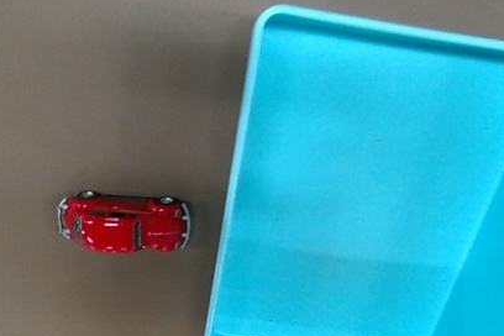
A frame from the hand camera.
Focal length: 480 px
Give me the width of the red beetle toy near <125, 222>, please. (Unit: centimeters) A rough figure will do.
Probably around 5 cm.
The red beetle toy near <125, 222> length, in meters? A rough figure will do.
Somewhere around 0.12 m.
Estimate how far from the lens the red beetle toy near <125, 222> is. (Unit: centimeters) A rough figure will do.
About 40 cm.
